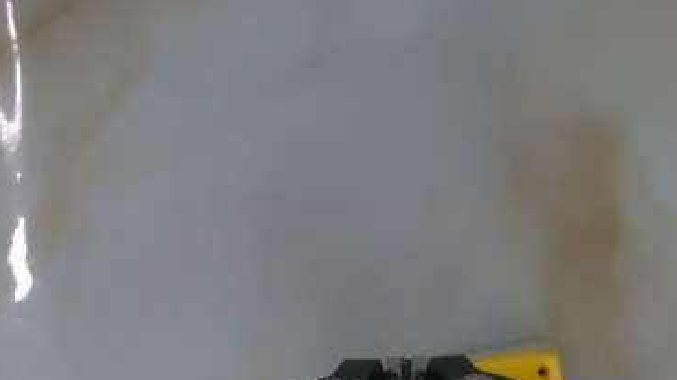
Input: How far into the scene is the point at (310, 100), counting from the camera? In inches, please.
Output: 20.0 inches.
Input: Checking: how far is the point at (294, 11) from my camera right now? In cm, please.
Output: Close to 51.2 centimetres.
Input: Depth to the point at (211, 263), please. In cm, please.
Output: It's roughly 51.9 centimetres from the lens.
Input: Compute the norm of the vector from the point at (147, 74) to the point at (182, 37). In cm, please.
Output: About 3.2 centimetres, straight-line.
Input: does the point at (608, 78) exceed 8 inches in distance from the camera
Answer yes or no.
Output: yes
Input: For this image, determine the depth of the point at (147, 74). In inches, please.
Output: I'd estimate 21.0 inches.
